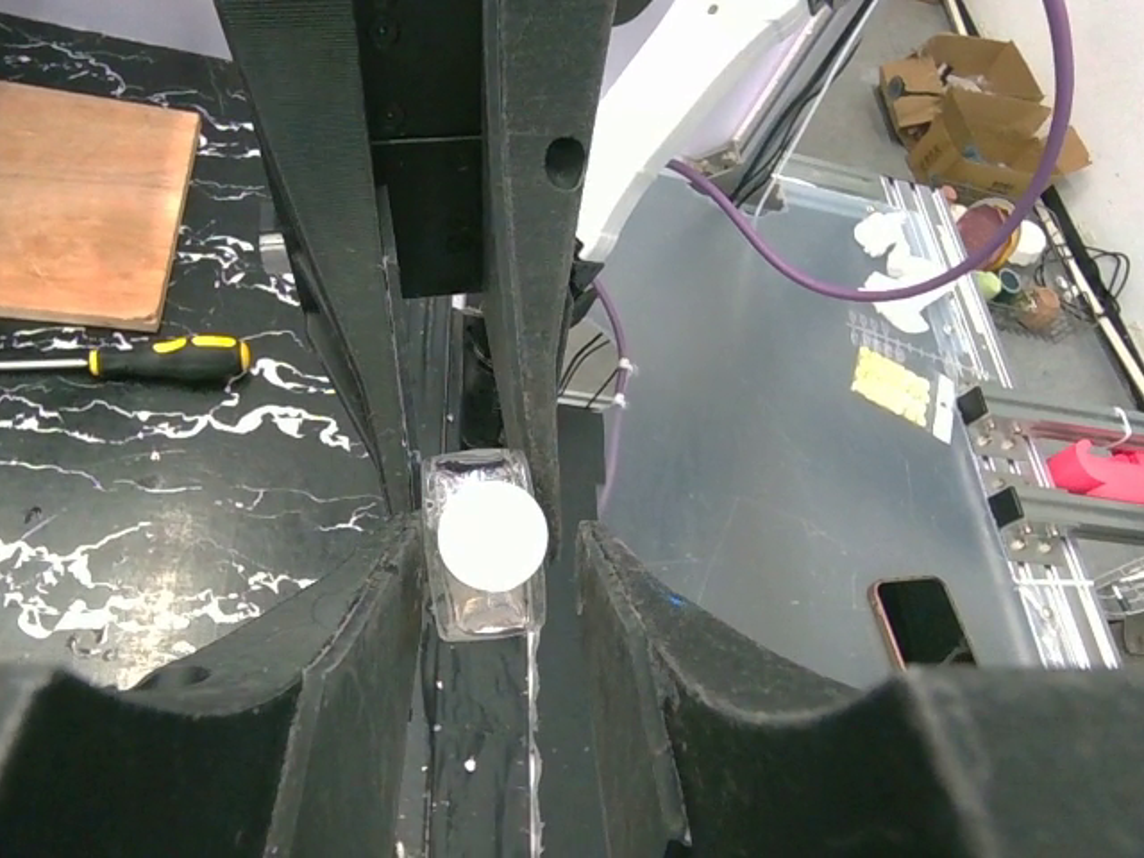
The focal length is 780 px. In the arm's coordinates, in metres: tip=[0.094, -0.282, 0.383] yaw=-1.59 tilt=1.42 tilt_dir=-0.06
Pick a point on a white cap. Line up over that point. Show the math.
White cap: at (492, 526)
Going straight down, the gripper lands at: (495, 528)
Gap right in the picture ~ -0.011 m
Gap up in the picture ~ -0.016 m
Picture right, in the arm's axes = (cos(yaw), sin(yaw)) = (cos(-1.59), sin(-1.59)) = (-0.019, -1.000)
Picture up, in the arm's axes = (-sin(yaw), cos(yaw)) = (1.000, -0.019)
Move = gap right * picture right + gap up * picture up = -0.011 * (-0.019, -1.000) + (-0.016) * (1.000, -0.019) = (-0.016, 0.011) m
Target = tip + move = (0.094, -0.282) + (-0.016, 0.011) = (0.078, -0.271) m
Distance to move = sqrt((-0.016)**2 + 0.011**2) = 0.019 m
Lined up to begin with (within 0.02 m)? 0.019 < 0.02, so yes
